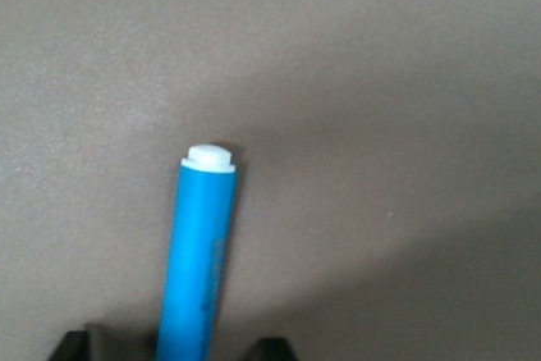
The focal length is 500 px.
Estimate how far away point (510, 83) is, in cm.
13.4
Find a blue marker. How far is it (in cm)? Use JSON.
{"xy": [207, 170], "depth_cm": 13.5}
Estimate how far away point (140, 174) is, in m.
0.150
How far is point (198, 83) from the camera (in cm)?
14.5
